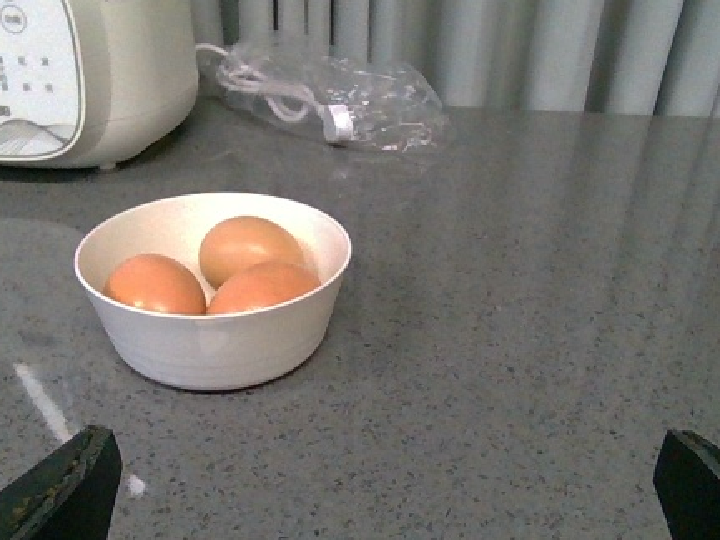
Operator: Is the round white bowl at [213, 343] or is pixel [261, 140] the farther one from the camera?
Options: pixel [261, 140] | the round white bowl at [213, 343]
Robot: pixel [261, 140]
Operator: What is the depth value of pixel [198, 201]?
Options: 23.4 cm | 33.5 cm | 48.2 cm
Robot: 33.5 cm
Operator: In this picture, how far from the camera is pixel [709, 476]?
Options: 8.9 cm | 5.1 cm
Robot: 8.9 cm
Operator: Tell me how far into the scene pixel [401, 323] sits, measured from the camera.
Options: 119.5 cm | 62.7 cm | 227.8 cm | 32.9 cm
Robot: 32.9 cm
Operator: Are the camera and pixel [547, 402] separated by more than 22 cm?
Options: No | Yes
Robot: Yes
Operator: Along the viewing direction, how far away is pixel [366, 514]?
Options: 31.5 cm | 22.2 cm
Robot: 22.2 cm
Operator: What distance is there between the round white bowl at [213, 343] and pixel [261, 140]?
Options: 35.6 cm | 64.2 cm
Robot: 35.6 cm
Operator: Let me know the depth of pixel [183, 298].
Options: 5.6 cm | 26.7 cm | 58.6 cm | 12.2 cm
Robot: 26.7 cm
